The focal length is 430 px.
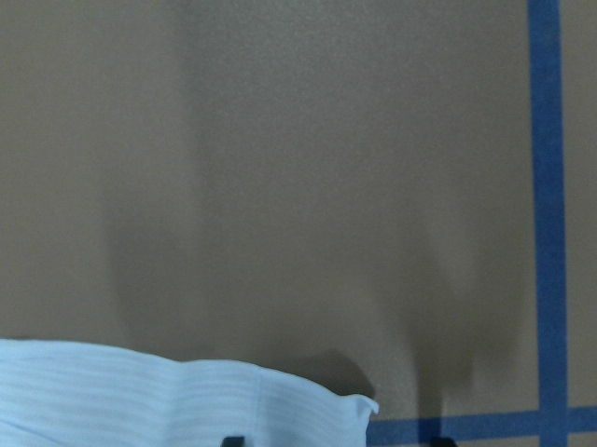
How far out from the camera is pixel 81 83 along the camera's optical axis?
0.484 feet

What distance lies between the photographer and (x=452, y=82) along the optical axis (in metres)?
0.142

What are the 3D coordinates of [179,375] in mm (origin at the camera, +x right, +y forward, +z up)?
(-43, 154, -55)

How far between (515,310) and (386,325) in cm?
4.5

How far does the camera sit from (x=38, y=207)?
154 millimetres

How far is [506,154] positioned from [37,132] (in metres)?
0.161

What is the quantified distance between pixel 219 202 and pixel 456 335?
0.096 metres

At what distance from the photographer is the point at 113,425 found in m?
0.157

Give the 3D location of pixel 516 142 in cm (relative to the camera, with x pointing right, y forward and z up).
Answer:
(7.2, 14.3, 2.6)

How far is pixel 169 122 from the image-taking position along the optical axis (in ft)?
0.485

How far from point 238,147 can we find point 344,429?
0.103m

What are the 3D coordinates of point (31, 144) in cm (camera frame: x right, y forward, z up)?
(-9.4, 15.1, 2.7)

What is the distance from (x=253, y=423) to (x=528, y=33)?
6.30 inches

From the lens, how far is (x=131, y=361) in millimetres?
156

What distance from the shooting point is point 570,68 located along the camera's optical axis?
13.9 centimetres

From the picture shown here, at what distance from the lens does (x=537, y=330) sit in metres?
0.150

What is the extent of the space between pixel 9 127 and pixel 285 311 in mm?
117

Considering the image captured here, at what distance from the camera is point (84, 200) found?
15.2cm
